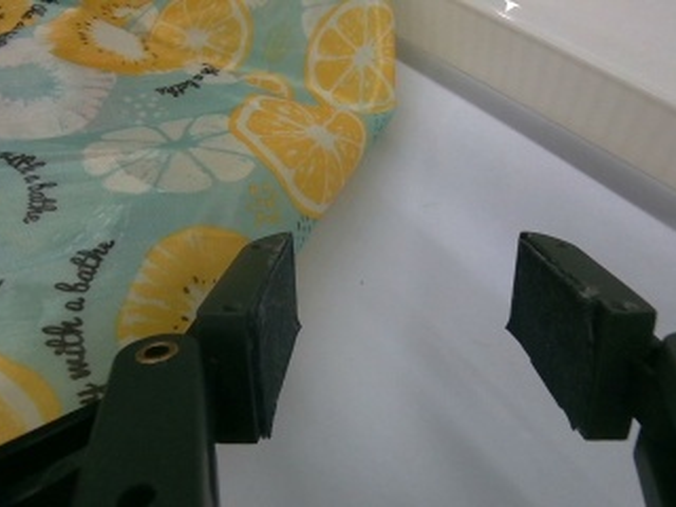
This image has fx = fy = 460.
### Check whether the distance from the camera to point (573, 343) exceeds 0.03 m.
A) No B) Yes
B

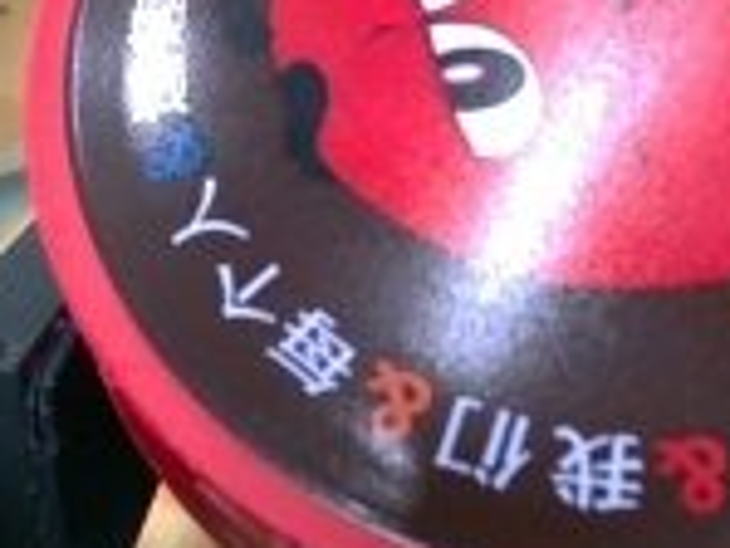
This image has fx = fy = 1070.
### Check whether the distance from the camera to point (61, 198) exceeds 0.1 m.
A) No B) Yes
A

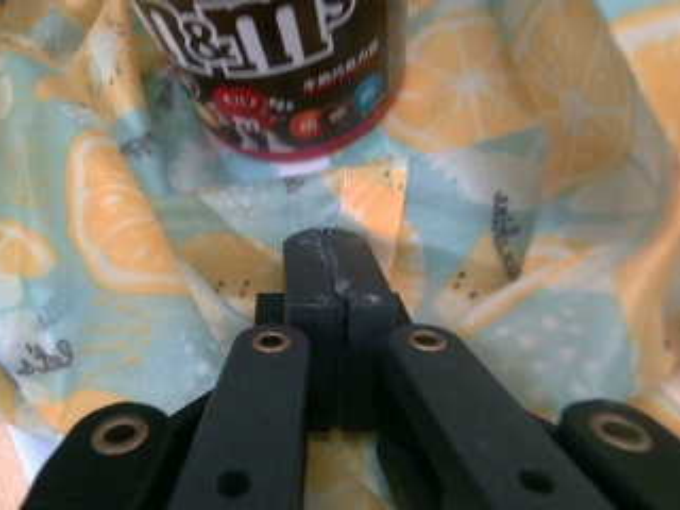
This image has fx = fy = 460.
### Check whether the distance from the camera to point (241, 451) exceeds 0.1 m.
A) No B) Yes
A

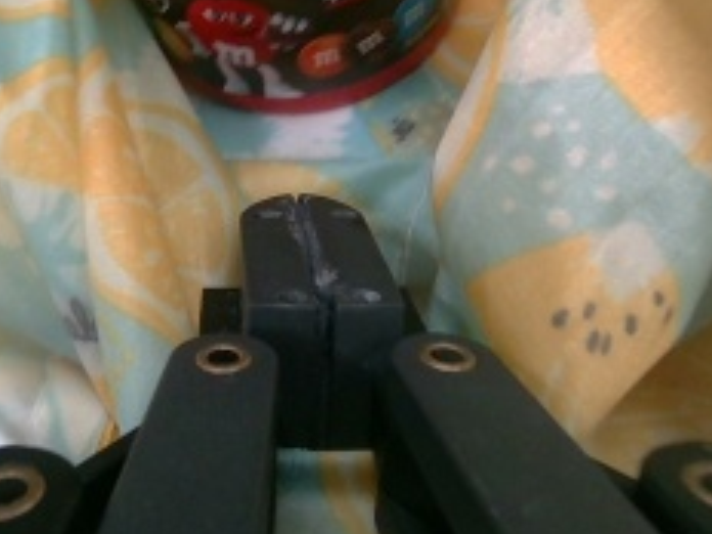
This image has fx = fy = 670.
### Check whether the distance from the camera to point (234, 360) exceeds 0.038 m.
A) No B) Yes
B

